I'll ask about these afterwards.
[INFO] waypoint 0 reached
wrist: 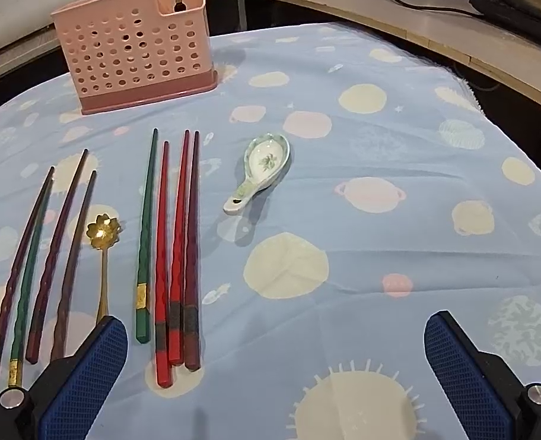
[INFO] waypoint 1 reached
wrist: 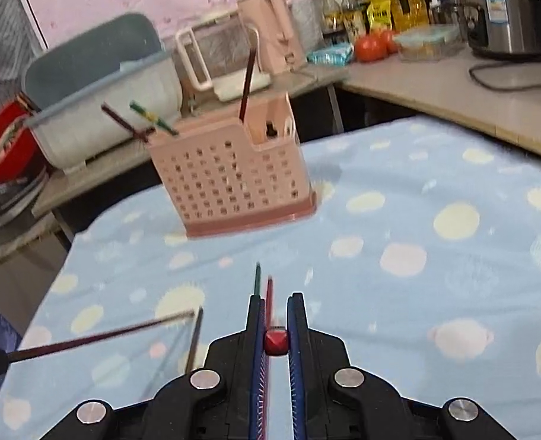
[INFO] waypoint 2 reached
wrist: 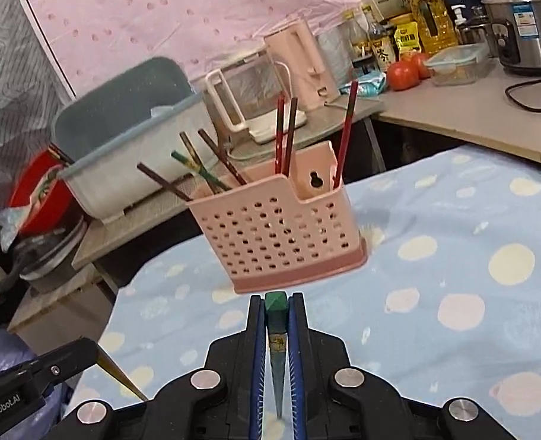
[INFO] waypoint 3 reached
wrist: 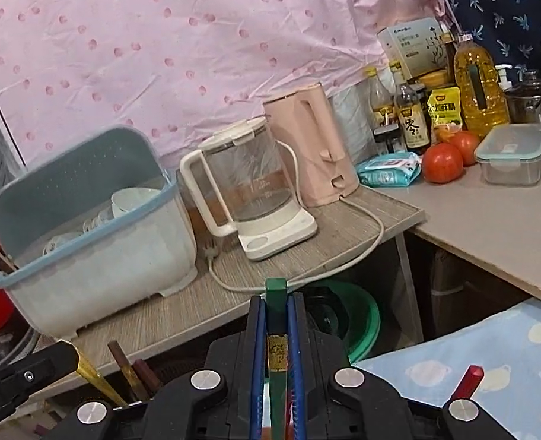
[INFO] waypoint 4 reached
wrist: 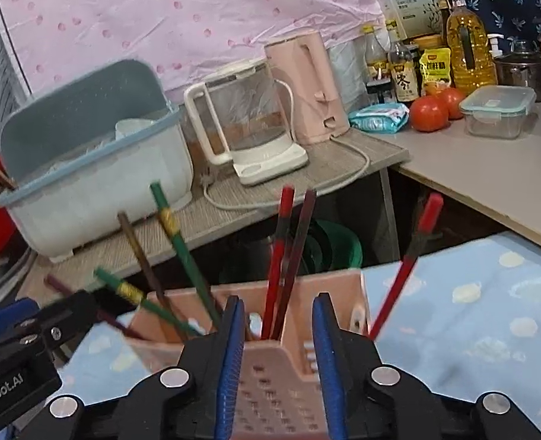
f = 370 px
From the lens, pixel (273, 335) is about 27.9 centimetres away.
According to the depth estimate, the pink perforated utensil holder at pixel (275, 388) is 24.3 centimetres from the camera.
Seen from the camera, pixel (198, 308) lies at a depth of 30.5 centimetres.
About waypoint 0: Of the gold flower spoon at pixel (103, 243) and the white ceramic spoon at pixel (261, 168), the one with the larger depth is the white ceramic spoon.
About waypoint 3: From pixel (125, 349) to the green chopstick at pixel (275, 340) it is 51.0 centimetres.
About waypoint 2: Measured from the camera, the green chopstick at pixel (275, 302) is 11.8 centimetres away.
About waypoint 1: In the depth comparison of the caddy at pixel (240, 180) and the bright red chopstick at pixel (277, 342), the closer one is the bright red chopstick.
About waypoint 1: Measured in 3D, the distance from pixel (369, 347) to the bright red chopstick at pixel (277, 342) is 19.2 centimetres.
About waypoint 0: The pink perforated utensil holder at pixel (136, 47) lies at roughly 37.5 centimetres from the camera.
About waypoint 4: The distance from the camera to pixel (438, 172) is 58.0 centimetres.
